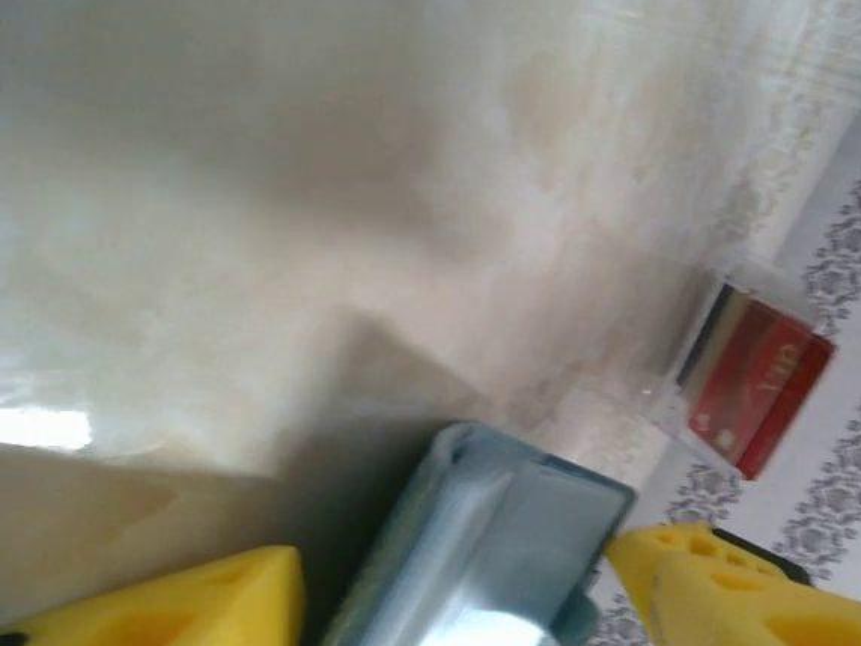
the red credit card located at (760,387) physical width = 2.9 inches.
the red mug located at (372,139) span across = Not in frame.
